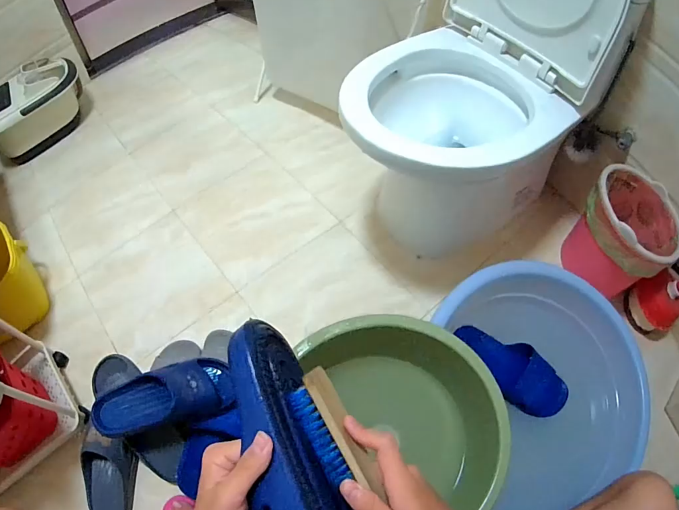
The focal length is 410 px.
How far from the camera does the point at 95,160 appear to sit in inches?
41.28

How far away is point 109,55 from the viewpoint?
4.266 feet

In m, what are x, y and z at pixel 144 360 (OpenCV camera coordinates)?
(-0.394, 0.208, 0.742)

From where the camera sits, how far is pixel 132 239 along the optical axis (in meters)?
0.913

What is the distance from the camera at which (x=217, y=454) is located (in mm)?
277

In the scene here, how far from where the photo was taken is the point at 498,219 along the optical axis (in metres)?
1.020

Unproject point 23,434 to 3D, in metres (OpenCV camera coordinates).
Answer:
(-0.580, 0.319, 0.532)

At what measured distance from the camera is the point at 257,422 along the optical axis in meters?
0.276

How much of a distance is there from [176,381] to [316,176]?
636 mm

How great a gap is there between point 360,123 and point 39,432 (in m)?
0.816

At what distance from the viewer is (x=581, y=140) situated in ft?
2.827

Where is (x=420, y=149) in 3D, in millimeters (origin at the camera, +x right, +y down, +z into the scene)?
(119, -155, 575)

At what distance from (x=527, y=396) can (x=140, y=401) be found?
0.664m

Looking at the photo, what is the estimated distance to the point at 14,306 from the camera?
2.149 feet

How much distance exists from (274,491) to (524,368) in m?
0.583

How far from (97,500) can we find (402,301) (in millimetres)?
763

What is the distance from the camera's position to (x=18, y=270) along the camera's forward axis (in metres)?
0.643
